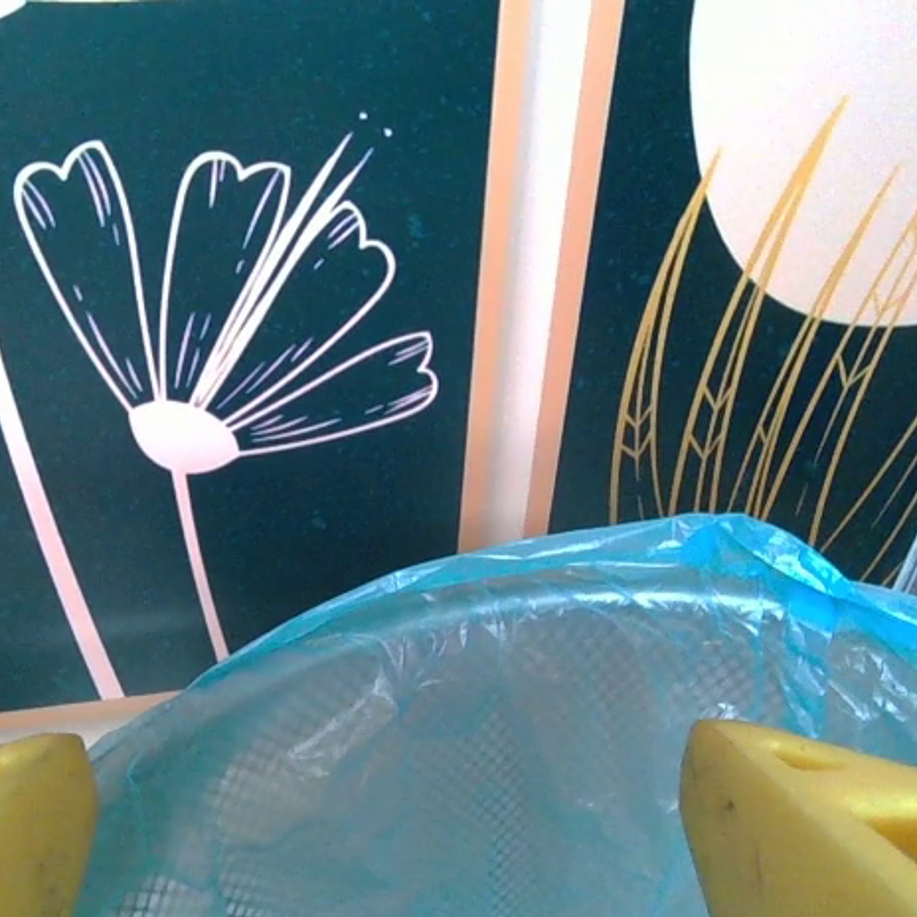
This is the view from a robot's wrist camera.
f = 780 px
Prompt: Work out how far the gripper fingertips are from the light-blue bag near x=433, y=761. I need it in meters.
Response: 0.063 m.

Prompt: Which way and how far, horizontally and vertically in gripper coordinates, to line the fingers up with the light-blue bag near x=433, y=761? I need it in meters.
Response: Right 0.011 m, down 0.044 m.

